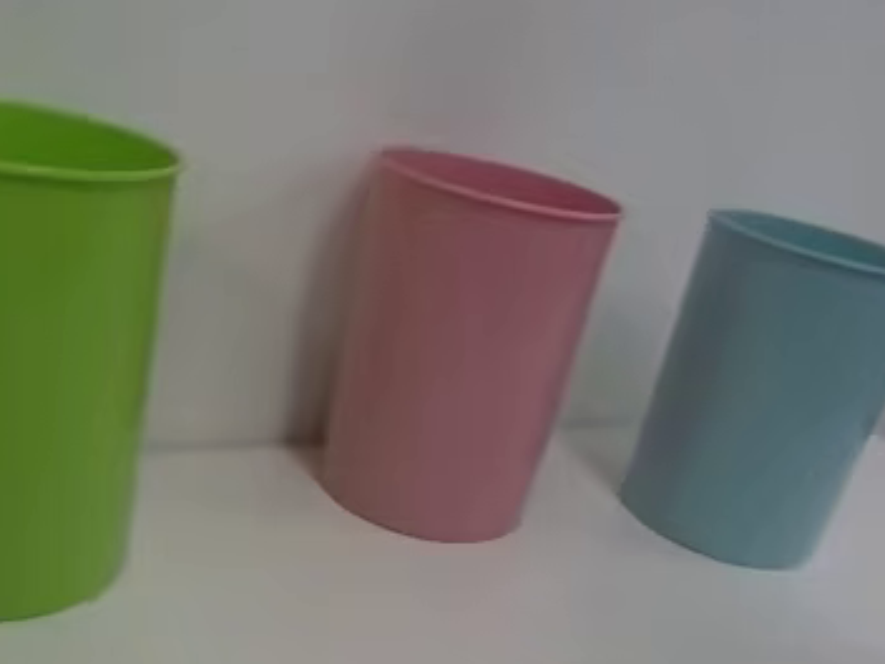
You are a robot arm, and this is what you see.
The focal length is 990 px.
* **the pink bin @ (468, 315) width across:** 13.9 centimetres
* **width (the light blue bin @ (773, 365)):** 14.7 centimetres
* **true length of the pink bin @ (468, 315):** 26.2 centimetres
